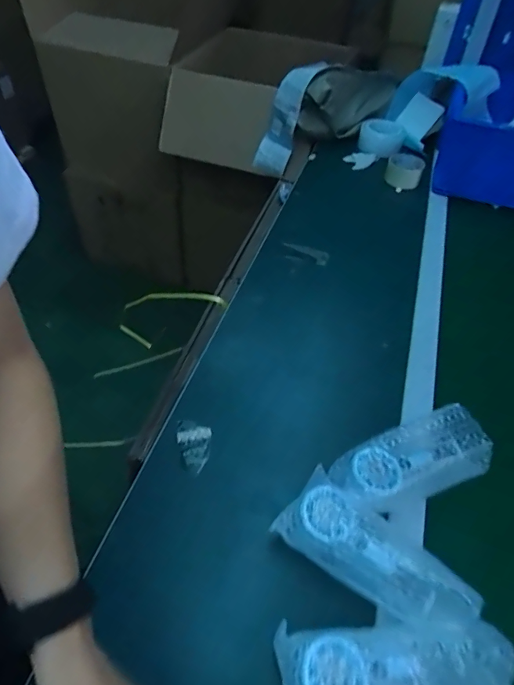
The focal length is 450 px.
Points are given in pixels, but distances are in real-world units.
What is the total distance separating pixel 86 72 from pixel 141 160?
273 mm

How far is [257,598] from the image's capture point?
491mm

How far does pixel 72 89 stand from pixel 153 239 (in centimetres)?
50.7

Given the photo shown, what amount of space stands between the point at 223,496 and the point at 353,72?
0.98 meters

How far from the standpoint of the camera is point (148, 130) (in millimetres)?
1358

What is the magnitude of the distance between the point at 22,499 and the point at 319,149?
3.670 feet

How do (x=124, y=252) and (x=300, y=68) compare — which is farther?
(x=124, y=252)

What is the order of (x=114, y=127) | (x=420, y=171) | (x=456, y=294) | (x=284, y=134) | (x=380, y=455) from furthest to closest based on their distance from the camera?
(x=456, y=294) → (x=114, y=127) → (x=284, y=134) → (x=420, y=171) → (x=380, y=455)

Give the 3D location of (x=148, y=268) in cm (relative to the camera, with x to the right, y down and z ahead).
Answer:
(-40.4, -27.5, 167.6)

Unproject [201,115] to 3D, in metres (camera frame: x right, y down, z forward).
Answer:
(-0.159, -0.647, 1.285)

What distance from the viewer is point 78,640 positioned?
31.4 centimetres

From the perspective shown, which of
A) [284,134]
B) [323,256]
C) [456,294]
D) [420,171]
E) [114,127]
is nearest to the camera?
[323,256]

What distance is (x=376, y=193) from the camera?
3.475 feet

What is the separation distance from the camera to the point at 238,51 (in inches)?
49.29

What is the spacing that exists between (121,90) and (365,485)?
1.33 metres

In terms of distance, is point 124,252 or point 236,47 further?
point 124,252

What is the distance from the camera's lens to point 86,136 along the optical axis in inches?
56.74

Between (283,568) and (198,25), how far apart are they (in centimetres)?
134.4

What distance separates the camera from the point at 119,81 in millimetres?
1308

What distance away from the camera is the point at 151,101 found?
130.5 cm

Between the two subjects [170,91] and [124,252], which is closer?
[170,91]

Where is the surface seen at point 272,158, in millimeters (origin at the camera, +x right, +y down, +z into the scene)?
(42, -480, 1175)

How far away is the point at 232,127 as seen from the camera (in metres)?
1.25
